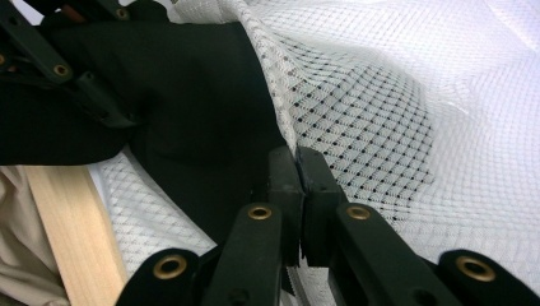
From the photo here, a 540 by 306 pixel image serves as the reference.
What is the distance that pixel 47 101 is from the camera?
0.500 feet

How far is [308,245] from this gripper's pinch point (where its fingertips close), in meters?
0.035

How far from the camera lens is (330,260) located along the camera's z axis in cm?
8.1

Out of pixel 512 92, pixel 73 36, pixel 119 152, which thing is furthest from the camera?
pixel 512 92

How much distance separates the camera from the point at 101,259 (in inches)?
7.62

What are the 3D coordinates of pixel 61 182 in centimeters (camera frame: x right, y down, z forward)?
(-16.2, 2.3, 21.4)

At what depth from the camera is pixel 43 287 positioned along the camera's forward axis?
0.780 feet

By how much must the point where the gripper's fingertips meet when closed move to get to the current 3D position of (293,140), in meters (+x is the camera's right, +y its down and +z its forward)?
(0.002, -0.014, 0.016)

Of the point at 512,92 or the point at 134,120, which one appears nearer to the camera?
the point at 134,120

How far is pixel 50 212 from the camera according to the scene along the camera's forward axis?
0.205 m

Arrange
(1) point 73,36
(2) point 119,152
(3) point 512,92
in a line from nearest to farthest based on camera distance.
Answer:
(1) point 73,36, (2) point 119,152, (3) point 512,92

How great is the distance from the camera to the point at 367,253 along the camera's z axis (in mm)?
59

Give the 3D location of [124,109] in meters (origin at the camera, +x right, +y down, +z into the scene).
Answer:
(-0.087, -0.027, 0.165)

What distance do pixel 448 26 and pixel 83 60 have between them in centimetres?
33.6

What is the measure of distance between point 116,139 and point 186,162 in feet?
0.177

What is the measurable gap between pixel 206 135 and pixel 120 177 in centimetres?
8.4

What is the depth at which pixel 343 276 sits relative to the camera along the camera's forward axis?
0.238 feet

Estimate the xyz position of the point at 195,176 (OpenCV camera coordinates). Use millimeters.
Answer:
(-48, 15, 182)

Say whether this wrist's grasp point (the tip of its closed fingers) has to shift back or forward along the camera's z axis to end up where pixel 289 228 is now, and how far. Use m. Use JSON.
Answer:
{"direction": "back", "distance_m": 0.030}

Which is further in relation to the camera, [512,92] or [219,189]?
[512,92]

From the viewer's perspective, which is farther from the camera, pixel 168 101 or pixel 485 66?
pixel 485 66

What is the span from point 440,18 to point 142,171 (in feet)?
1.077

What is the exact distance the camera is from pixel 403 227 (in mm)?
195

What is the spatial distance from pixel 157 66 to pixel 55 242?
149 mm

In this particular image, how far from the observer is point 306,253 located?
0.084 meters

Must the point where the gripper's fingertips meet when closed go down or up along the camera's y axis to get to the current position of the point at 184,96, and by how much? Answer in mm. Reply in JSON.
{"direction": "up", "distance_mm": 43}

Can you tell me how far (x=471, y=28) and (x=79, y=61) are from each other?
0.361 meters
